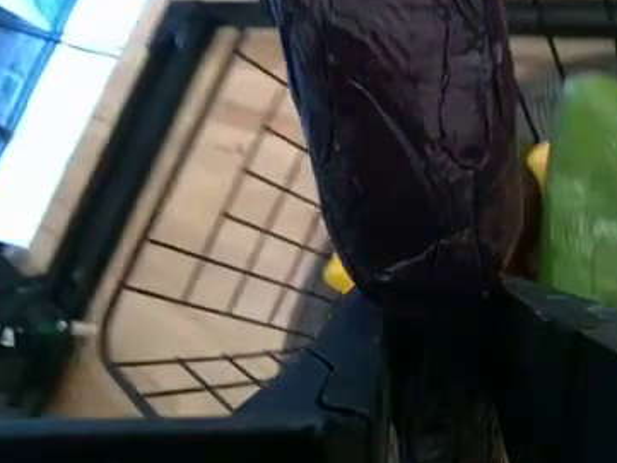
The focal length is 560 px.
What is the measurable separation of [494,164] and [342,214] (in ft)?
0.08

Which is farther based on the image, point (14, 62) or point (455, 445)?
point (14, 62)

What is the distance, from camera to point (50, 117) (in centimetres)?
309.4

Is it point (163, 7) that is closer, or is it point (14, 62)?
point (163, 7)

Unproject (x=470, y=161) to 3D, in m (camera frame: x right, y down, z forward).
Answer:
(0.024, -0.010, 0.079)

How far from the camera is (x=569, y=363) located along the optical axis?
0.211 ft

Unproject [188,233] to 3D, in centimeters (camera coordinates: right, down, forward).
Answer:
(-9.9, 0.1, 48.8)

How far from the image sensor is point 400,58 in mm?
73

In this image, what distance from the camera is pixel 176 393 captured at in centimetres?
43.2

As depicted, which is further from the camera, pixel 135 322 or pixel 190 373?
pixel 135 322

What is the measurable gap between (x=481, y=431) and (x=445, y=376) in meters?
0.01

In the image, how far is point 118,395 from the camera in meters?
0.48

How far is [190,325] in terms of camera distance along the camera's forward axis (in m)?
0.45

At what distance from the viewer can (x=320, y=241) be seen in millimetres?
382

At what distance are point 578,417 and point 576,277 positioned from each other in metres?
0.14

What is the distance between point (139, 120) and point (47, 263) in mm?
177

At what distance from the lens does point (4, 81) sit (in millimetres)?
3244

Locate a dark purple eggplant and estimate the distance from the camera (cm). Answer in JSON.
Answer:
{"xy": [402, 122], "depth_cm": 7.6}
